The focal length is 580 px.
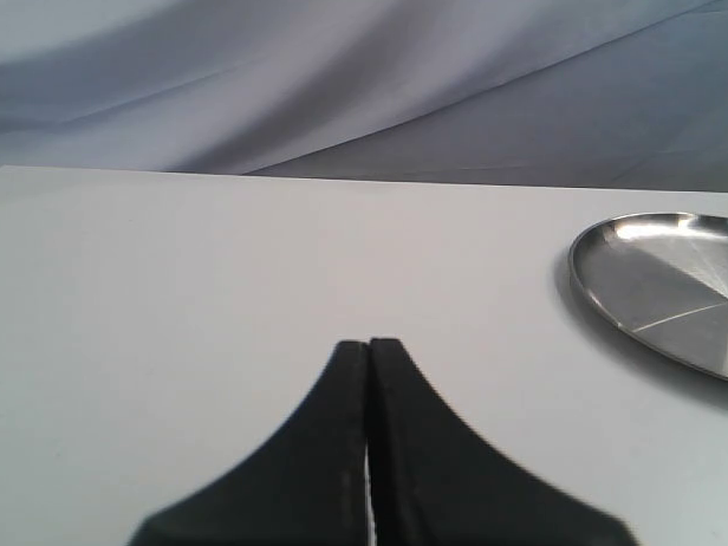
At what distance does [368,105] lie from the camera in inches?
36.46

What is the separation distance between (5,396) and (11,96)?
0.657 m

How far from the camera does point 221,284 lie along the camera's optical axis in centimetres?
48.6

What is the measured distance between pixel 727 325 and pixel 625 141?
1.963 ft

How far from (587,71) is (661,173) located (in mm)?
235

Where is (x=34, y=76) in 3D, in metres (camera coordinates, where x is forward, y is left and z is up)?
(0.844, 0.479, 0.287)

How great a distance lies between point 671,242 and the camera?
0.532 meters

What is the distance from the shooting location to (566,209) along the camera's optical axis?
60.6 cm

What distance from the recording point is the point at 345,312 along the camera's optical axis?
45.2 centimetres

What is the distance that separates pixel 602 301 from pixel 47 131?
0.840m

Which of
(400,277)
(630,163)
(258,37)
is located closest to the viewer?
(400,277)

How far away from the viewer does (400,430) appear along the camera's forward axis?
84 mm

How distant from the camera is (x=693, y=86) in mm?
892

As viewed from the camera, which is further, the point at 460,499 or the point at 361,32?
the point at 361,32

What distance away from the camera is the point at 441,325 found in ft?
1.435

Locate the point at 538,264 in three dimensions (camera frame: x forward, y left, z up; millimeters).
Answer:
(513, -153, 8)

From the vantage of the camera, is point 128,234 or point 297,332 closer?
point 297,332

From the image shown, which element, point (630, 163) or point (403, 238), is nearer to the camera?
point (403, 238)

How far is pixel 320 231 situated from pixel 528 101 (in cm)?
51.2

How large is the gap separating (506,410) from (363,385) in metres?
0.289

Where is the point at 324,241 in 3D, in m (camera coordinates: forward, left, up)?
(0.550, 0.038, 0.030)

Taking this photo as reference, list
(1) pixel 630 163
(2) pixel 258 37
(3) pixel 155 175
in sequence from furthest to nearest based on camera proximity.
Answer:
(1) pixel 630 163
(2) pixel 258 37
(3) pixel 155 175

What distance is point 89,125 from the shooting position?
896 millimetres
